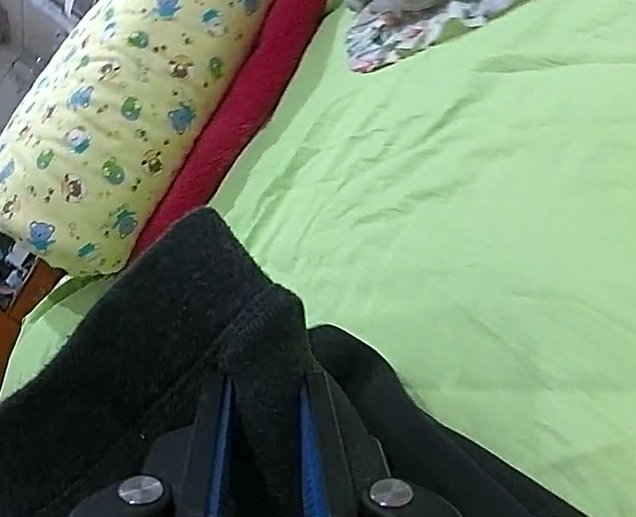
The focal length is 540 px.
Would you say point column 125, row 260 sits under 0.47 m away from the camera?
No.
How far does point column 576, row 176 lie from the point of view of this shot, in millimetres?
Estimated at 232 mm.
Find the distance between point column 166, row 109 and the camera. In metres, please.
That's 0.571 m.
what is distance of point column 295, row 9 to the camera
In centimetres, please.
Close to 60.6 cm.
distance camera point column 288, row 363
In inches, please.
The depth is 5.0 in.
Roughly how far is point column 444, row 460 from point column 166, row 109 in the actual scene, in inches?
Straight line: 20.1 in.
